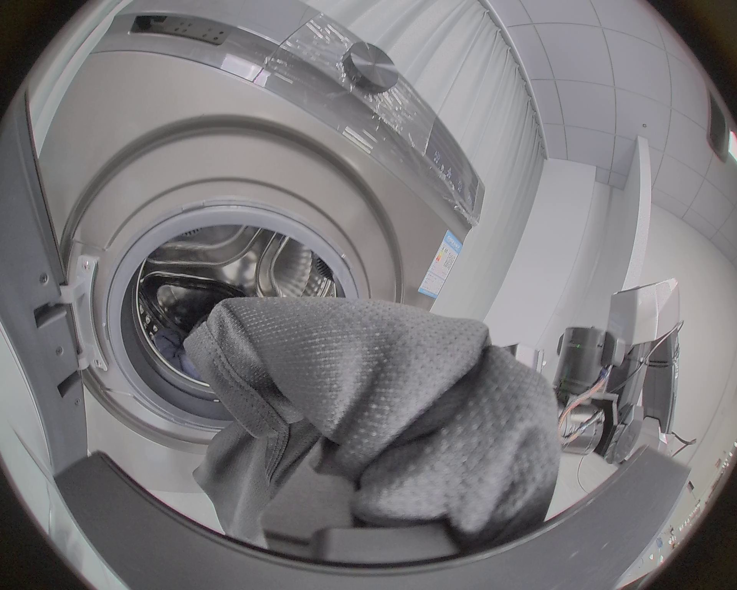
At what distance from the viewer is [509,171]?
1274 mm

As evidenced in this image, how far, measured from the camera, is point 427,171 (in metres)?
0.221

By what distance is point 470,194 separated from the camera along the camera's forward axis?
28.8cm

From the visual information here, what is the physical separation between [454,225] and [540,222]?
8.240ft

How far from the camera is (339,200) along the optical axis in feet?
0.649

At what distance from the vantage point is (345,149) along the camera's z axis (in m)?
0.167

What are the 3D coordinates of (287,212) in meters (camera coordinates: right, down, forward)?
(-0.076, -0.076, 0.172)

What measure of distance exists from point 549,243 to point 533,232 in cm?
22.0

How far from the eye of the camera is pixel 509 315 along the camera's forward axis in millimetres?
1970

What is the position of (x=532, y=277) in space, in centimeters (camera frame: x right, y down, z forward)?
(184.7, -18.7, 183.9)

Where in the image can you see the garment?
[384,385]

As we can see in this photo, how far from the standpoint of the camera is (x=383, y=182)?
0.204 meters

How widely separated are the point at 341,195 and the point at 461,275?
1.367 metres

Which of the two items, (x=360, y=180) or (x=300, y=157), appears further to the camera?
(x=360, y=180)

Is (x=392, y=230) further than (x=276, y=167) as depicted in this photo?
Yes

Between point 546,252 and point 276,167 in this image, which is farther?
point 546,252

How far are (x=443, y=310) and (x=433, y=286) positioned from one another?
3.884 feet

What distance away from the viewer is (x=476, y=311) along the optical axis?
186.1 centimetres
